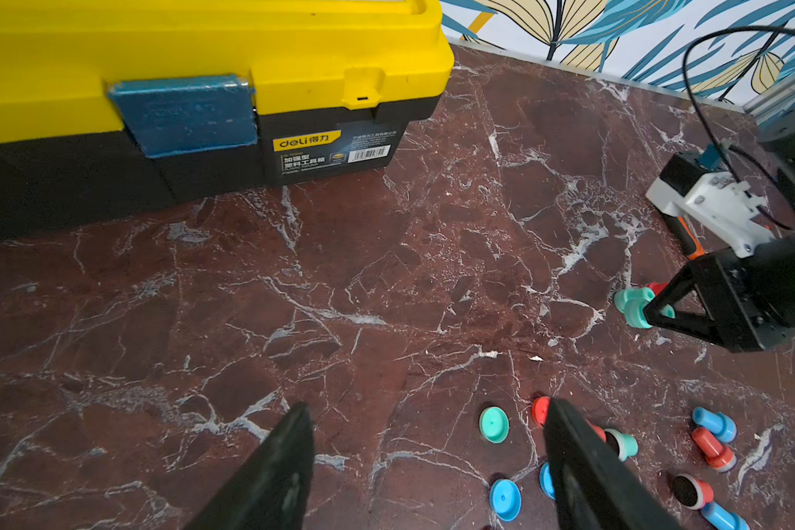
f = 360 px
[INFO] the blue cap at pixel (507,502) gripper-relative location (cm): right by 6.5 / down by 25.6 / forward by 10.5
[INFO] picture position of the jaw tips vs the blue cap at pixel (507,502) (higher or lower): higher
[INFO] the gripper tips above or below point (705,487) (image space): above
